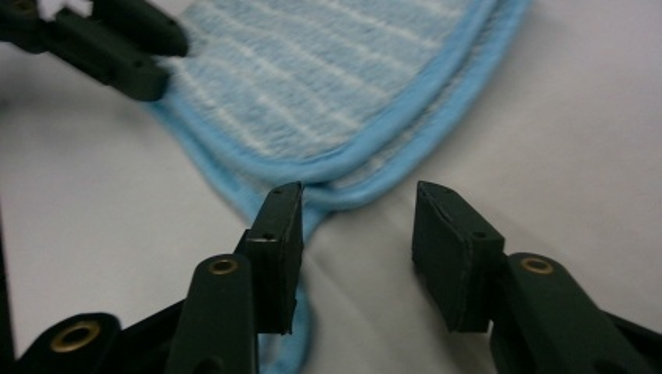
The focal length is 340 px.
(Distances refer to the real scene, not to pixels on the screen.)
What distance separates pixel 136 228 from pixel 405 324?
11.1 cm

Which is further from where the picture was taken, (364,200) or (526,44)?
(526,44)

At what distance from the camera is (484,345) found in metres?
0.094

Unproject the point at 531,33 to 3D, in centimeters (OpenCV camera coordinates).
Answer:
(8.7, -6.6, 14.5)

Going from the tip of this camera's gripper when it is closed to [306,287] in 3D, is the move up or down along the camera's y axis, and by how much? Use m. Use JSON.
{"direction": "down", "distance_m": 0.027}

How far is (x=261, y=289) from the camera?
7.0 cm

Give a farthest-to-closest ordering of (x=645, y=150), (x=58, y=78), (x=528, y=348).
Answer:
(x=58, y=78) → (x=645, y=150) → (x=528, y=348)

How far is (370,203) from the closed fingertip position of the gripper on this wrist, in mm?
11

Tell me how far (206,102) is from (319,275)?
0.102 m

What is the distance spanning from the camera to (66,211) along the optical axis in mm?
151

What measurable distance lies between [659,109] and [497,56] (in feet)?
0.190

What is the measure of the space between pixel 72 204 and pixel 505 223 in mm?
178

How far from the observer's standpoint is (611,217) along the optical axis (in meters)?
0.103

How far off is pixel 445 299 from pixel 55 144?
201mm

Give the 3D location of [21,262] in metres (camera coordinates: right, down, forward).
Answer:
(-0.130, 0.032, 0.142)

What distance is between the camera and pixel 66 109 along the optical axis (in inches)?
7.37

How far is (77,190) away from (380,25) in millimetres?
160

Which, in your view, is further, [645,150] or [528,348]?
[645,150]

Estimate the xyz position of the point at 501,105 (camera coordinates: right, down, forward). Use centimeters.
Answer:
(6.6, -3.2, 13.1)

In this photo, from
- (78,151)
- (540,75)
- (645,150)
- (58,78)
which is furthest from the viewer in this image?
(58,78)

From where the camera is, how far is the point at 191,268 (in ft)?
0.407

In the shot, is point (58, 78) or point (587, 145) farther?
point (58, 78)

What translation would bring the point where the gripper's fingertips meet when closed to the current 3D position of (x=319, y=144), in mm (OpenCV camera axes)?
(-13, -22, 11)

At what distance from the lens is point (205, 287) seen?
0.197 ft

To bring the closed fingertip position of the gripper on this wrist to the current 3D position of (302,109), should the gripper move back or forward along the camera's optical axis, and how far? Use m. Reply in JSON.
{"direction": "forward", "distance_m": 0.028}

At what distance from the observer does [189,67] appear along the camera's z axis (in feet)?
0.580

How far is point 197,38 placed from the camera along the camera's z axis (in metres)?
0.192
